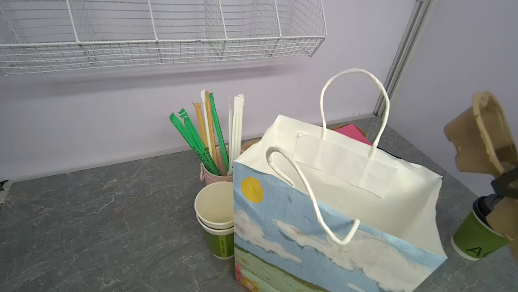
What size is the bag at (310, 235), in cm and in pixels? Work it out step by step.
Real size ~ 29.8 cm
Edge pixels: (251, 290), (394, 157)
Size in pixels = sqrt((394 - 251)**2 + (290 - 157)**2) = 195 px
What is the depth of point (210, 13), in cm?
52.4
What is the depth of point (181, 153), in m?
0.67
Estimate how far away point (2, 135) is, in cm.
52.1
